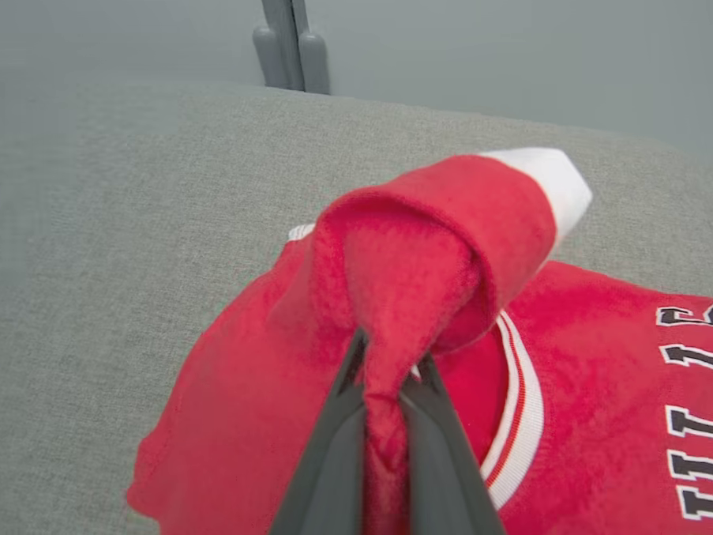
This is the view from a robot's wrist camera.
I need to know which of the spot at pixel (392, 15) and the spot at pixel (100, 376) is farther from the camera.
The spot at pixel (392, 15).
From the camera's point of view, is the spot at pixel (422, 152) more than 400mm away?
No.
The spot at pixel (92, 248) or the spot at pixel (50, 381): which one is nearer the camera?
The spot at pixel (50, 381).
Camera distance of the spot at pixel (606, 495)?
145mm.
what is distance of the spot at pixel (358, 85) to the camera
649mm.
